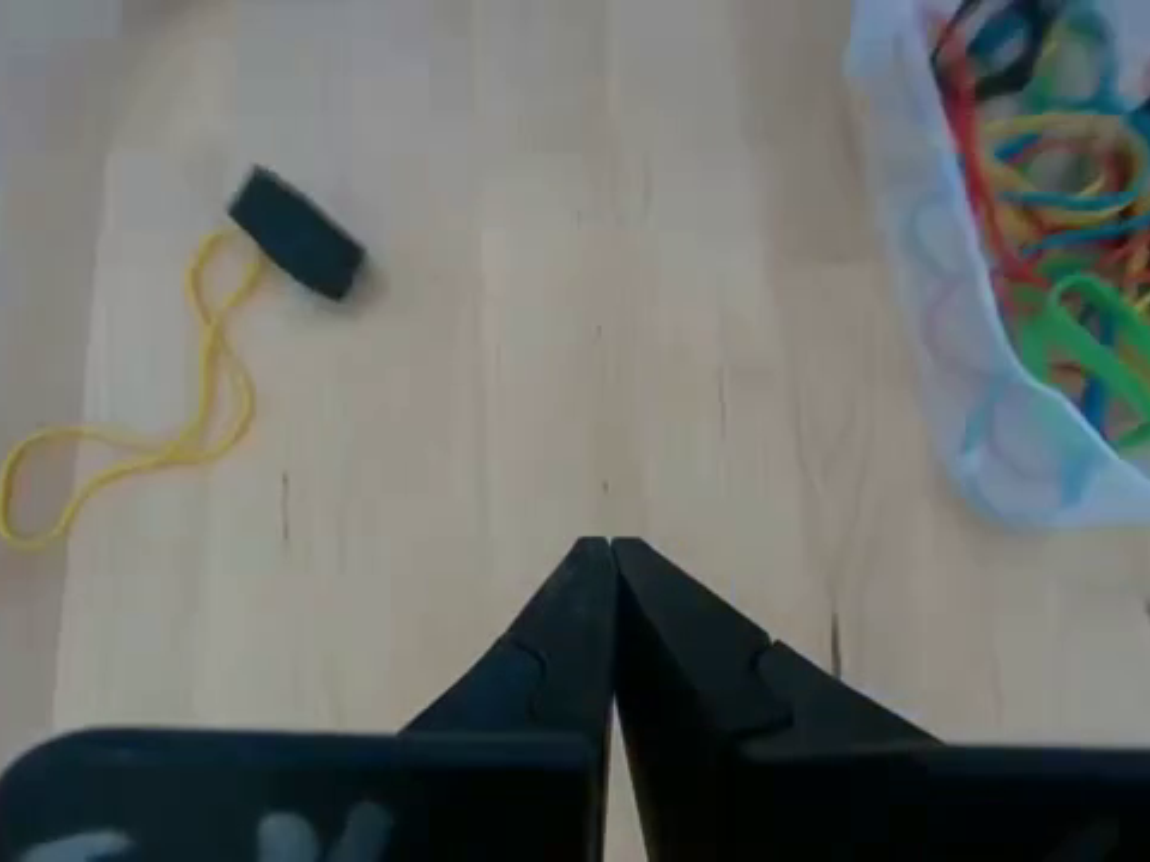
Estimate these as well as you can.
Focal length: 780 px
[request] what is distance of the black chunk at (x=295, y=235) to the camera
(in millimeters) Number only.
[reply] 253
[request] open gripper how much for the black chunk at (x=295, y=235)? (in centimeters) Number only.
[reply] 2.4
